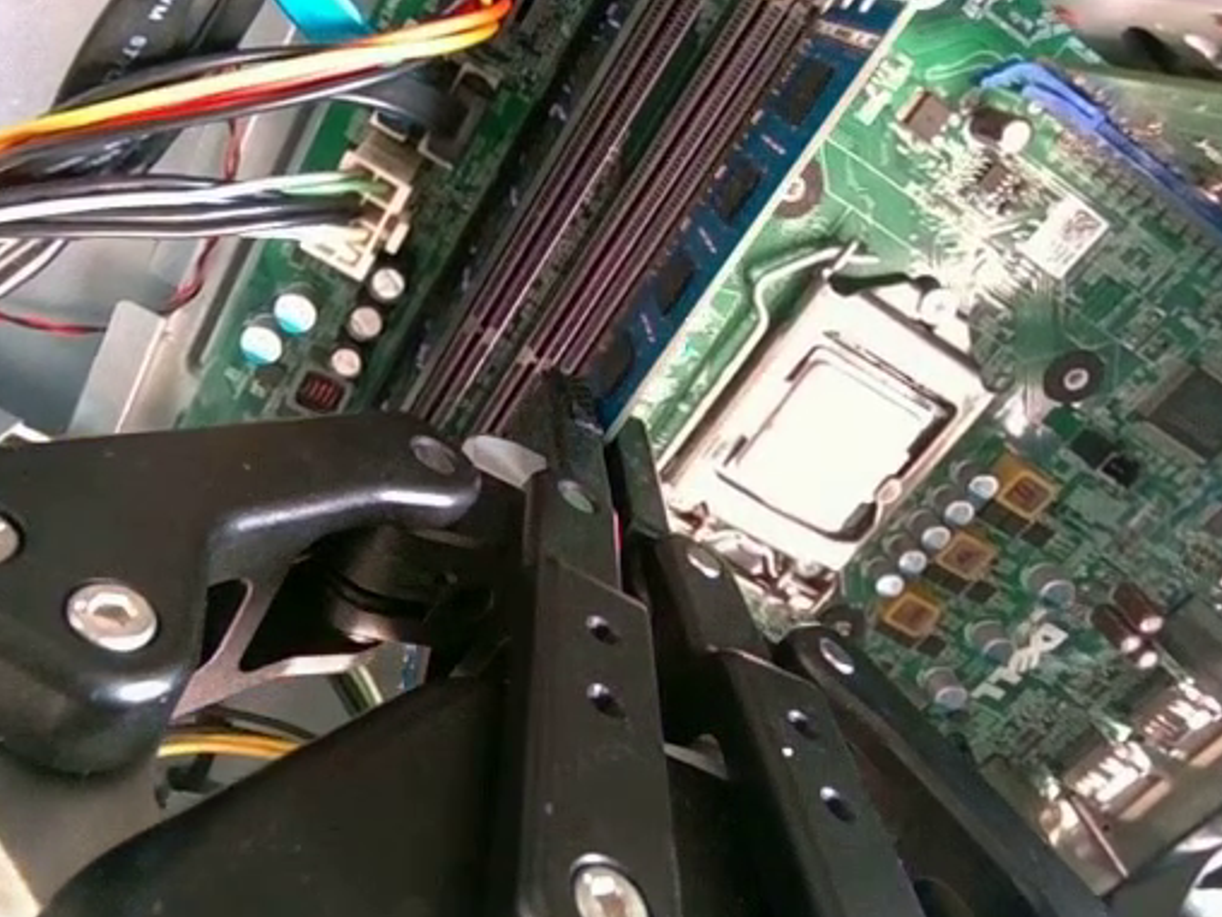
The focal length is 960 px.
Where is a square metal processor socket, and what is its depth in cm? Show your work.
Location: (857, 400)
Endpoints: (739, 531), (923, 324)
Size in pixels = sqrt((923 - 739)**2 + (531 - 324)**2) = 277 px
True size ~ 5.6 cm
Depth = focal length * true size / size in pixels = 960 * 5.6 / 277 = 19.4 cm
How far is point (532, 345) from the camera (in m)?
0.184
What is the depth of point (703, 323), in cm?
18.8
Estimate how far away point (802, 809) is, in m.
0.083
